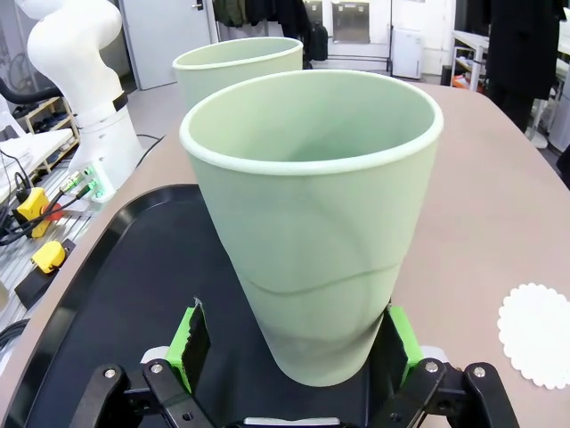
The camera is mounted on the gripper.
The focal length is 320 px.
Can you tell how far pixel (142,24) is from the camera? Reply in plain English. The range from the camera to pixel (142,24) is 3206 mm.
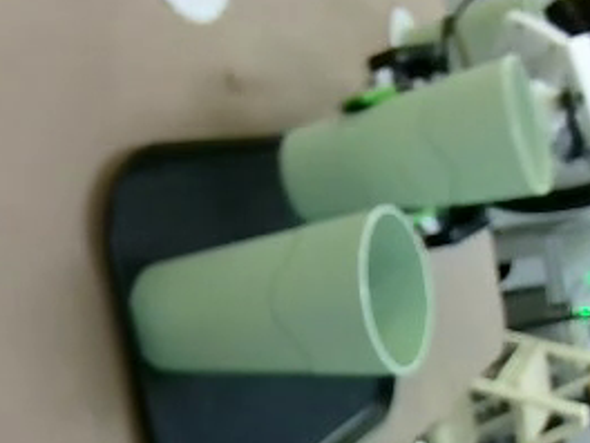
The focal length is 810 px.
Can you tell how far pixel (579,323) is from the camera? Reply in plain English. The range from the camera to pixel (579,323) is 2373 mm.
